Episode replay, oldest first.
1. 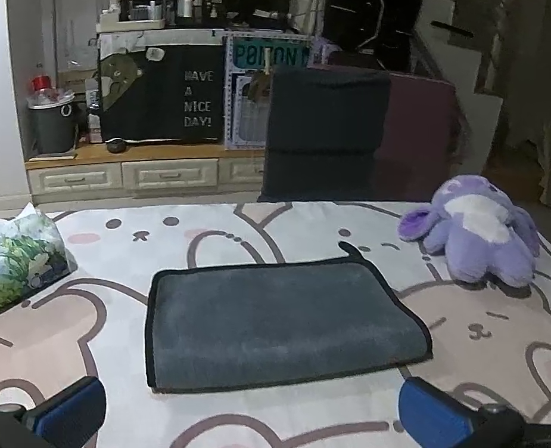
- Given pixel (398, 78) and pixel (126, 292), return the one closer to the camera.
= pixel (126, 292)
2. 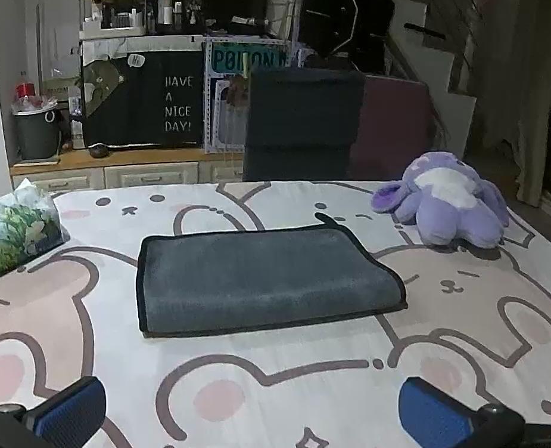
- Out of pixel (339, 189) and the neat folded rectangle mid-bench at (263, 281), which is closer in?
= neat folded rectangle mid-bench at (263, 281)
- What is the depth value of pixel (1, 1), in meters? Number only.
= 1.66
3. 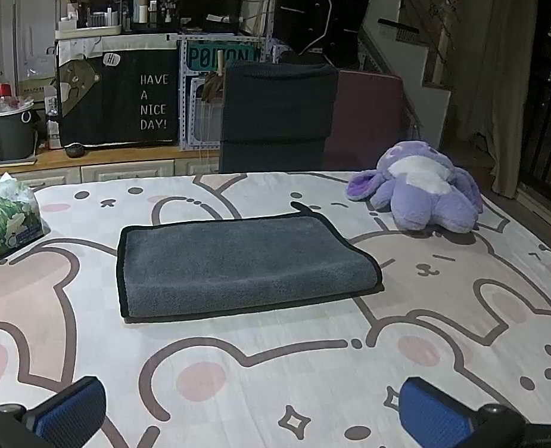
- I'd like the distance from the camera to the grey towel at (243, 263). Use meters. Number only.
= 0.53
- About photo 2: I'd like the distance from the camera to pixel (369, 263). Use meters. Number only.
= 0.56
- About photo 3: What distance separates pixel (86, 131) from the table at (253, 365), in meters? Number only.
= 2.04
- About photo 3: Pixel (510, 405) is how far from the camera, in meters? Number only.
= 0.38
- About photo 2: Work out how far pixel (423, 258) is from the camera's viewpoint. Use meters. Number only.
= 0.61
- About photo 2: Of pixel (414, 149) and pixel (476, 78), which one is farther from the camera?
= pixel (476, 78)
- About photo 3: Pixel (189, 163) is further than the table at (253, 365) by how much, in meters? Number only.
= 1.86
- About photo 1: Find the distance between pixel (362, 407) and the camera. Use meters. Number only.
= 0.40
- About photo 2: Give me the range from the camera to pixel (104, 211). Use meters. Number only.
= 0.64
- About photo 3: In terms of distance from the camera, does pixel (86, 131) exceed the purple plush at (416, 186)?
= Yep
